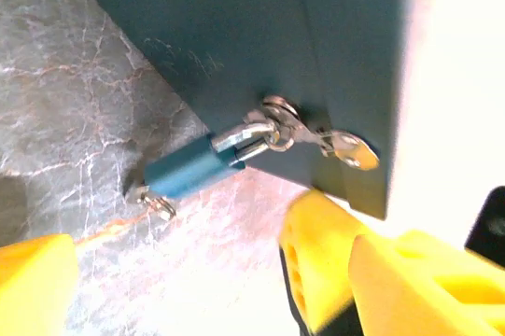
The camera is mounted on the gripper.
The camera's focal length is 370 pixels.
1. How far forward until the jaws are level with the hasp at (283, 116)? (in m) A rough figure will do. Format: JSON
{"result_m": 0.02}
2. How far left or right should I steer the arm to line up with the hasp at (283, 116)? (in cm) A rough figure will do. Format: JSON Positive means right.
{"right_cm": 2}
